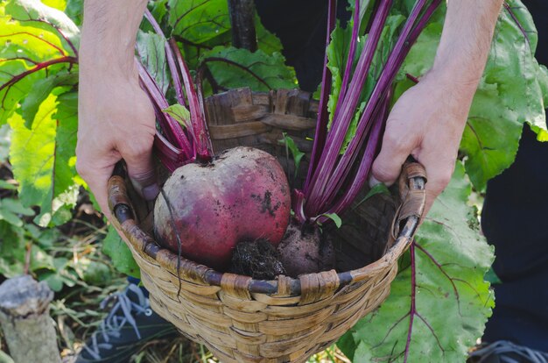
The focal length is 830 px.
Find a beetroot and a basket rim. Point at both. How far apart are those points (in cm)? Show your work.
Beetroot: pixel (222, 205), depth ≈ 87.2 cm
Basket rim: pixel (250, 283), depth ≈ 75.7 cm
Gap across the image ≈ 7.5 cm
Depth gap = 87.2 - 75.7 = 11.5 cm
Straight-line distance = sqrt(gap across the image^2 + depth gap^2) = sqrt(7.5^2 + 11.5^2) = 13.7 cm
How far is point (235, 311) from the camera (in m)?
0.791
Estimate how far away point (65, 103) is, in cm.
111.2
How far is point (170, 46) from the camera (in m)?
1.105
